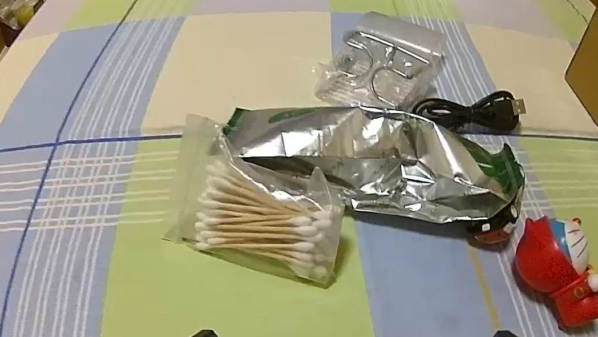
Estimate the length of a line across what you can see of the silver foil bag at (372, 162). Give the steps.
Actual size: about 6.2 cm
Endpoints: (365, 211), (381, 109)
Apparent size = sqrt((381 - 365)^2 + (211 - 109)^2) = 103 px
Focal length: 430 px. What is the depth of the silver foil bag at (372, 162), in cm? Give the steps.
Depth = focal length * actual size / apparent size = 430 * 6.2 / 103 = 25.9 cm
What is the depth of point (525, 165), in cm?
30.2
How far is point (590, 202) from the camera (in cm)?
29.2
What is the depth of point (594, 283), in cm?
20.1
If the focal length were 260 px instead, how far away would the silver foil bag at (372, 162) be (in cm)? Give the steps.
Depth = focal length * actual size / apparent size = 260 * 6.2 / 103 = 15.7 cm
